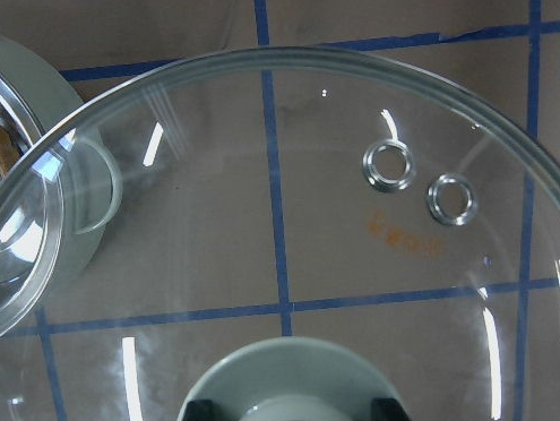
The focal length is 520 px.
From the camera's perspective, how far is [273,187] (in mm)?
473

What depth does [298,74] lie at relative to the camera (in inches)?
7.47

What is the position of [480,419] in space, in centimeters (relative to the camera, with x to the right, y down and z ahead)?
(20.2, 21.1, 52.9)

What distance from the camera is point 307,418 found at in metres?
0.132

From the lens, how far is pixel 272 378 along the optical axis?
0.481 ft

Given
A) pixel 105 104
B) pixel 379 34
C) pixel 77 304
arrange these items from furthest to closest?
pixel 379 34 > pixel 77 304 > pixel 105 104

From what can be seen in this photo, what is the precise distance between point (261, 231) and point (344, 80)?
316 millimetres

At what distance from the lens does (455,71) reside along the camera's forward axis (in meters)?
0.477

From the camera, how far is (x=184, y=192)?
0.439 meters

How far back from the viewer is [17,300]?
0.349 metres

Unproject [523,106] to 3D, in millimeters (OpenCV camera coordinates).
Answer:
(220, -94, 487)

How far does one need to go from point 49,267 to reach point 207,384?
0.224 meters

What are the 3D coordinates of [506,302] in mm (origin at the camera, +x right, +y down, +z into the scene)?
(220, 90, 515)

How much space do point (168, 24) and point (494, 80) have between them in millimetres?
294

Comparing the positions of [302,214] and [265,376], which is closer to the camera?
[265,376]

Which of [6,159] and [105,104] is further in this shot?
[6,159]

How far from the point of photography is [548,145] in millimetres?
497

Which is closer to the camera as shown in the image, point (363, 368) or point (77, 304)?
point (363, 368)

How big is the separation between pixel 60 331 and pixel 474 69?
0.422m

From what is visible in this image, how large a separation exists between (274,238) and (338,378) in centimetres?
35.2

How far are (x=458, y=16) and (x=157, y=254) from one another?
33.7 centimetres

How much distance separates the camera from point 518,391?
0.515 m

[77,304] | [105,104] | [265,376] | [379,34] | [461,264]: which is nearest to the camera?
[265,376]
